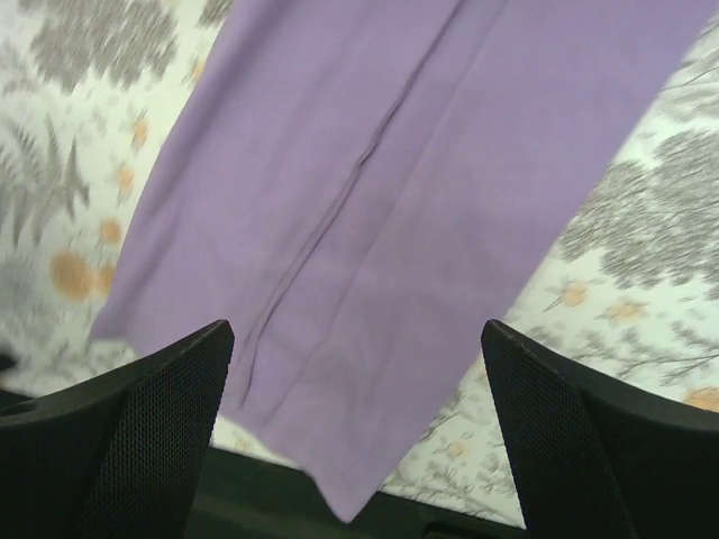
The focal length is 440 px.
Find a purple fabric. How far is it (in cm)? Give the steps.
Location: (375, 163)
Opposite edges: (215, 44), (536, 265)
Apparent size = sqrt((536 - 215)**2 + (265 - 44)**2) = 390 px
Actual size ~ 23.8 cm
Depth = focal length * actual size / apparent size = 440 * 23.8 / 390 = 26.9 cm
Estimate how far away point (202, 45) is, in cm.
27.8
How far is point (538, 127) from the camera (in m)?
0.238
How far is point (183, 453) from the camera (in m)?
0.109
